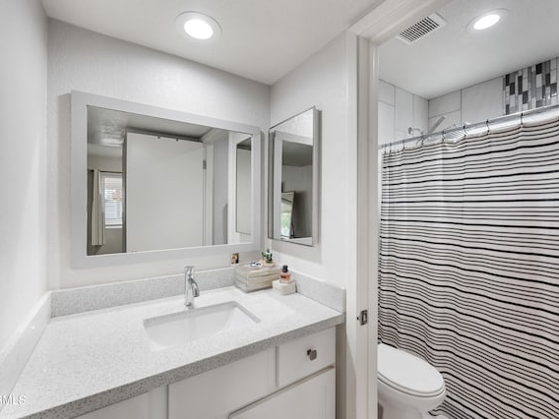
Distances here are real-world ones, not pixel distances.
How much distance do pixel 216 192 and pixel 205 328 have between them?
0.74m

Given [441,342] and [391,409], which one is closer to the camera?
[391,409]

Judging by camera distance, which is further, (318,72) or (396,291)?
(396,291)

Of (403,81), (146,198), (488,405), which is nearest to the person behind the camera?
(146,198)

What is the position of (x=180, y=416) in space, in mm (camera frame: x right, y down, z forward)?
(-307, 639, 788)

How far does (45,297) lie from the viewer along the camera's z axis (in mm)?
1028

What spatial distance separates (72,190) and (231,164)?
31.7 inches

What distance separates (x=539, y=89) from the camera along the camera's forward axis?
1.92 metres

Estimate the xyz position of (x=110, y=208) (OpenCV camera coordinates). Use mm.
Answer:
(-811, -7, 1210)

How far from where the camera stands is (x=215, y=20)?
113cm

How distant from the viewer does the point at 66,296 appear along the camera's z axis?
3.59ft

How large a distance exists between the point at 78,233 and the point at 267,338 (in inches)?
37.4

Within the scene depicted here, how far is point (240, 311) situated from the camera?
126 centimetres

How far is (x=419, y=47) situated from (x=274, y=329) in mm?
1888

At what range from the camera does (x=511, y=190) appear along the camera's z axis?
159 cm

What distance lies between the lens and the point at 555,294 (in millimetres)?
1397

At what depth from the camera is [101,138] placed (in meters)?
1.20

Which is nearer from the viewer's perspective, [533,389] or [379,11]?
[379,11]

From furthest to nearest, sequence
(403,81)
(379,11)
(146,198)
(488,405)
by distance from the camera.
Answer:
(403,81) → (488,405) → (146,198) → (379,11)

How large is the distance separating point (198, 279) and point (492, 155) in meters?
1.94

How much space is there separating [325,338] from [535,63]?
94.6 inches

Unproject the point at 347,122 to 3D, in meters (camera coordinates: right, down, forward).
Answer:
(0.31, -0.39, 1.18)

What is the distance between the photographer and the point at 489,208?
168cm
